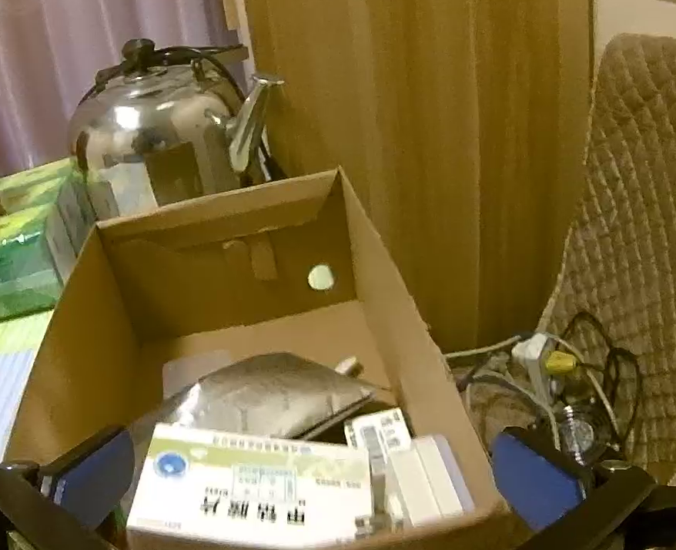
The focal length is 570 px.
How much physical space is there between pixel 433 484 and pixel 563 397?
605 mm

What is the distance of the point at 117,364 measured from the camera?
16.34 inches

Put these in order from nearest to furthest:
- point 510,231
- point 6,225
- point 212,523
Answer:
point 212,523 < point 6,225 < point 510,231

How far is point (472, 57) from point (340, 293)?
0.431m

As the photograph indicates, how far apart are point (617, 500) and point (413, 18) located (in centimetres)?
72.0

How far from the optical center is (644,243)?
2.097ft

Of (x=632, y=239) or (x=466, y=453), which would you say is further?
(x=632, y=239)

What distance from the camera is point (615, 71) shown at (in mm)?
635

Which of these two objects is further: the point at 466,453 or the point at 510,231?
the point at 510,231

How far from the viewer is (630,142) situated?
0.639 metres

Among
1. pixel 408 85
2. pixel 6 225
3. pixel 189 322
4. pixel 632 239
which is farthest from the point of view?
pixel 408 85

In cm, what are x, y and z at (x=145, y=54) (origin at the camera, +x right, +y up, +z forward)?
(-20.8, 24.4, 57.5)

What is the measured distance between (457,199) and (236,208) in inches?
18.95

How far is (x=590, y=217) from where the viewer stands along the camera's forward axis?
749mm

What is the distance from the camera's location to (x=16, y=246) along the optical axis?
0.520 m

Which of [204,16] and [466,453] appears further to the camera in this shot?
[204,16]

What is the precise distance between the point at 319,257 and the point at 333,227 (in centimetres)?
3.0

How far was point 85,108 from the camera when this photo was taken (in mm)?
587

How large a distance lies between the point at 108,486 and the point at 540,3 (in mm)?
815

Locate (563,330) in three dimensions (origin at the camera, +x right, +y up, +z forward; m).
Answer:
(0.347, -0.082, 0.831)

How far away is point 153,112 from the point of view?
566mm

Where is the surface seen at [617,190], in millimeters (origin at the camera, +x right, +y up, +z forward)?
(364, 110, 680)

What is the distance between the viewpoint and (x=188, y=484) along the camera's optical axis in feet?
0.858
